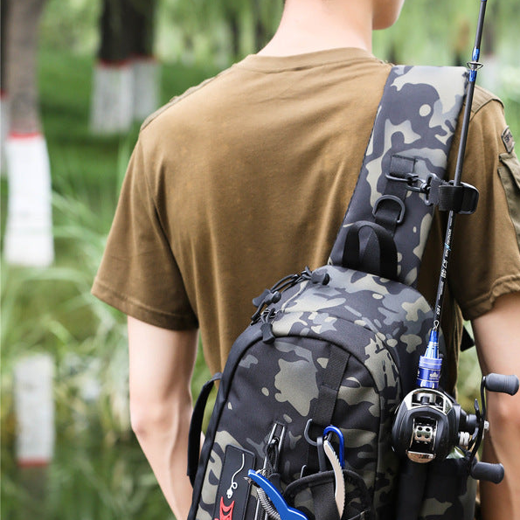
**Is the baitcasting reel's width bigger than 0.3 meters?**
No

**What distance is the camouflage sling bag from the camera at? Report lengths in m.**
Somewhere near 1.37 meters.

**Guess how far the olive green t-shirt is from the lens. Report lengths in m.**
Roughly 1.48 meters from the viewpoint.

